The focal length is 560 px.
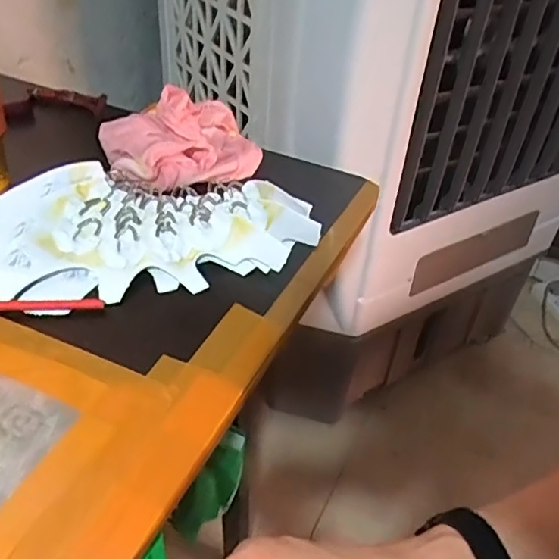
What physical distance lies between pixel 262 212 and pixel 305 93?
24.7cm

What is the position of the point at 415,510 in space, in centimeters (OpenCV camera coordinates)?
(26.1, 44.4, 106.5)

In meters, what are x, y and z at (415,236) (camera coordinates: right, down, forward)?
(0.196, -0.062, 0.799)

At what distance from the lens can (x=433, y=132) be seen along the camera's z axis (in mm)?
720

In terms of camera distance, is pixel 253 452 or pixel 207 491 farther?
pixel 253 452

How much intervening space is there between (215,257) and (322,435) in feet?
2.41

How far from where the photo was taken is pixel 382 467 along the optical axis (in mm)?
1091

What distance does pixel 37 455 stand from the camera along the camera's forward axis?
12.07 inches

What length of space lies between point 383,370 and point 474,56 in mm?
618

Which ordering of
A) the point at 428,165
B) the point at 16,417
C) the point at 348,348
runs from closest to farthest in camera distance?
the point at 16,417 → the point at 428,165 → the point at 348,348

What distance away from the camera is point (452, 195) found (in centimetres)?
84.0

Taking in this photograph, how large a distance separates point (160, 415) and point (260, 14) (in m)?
0.49

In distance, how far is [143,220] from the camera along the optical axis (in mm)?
451

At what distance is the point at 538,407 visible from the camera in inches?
45.41

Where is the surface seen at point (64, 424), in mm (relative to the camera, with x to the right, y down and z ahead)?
(-125, 84, 322)

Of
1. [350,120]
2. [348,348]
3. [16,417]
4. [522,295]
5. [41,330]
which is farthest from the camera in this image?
[522,295]

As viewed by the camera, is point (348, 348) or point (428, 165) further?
point (348, 348)

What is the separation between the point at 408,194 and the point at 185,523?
20.35 inches

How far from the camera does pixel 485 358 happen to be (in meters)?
1.18

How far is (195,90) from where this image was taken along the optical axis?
32.36 inches

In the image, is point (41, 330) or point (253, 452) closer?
point (41, 330)

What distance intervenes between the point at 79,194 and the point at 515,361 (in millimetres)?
1020

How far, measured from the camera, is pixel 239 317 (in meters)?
0.40
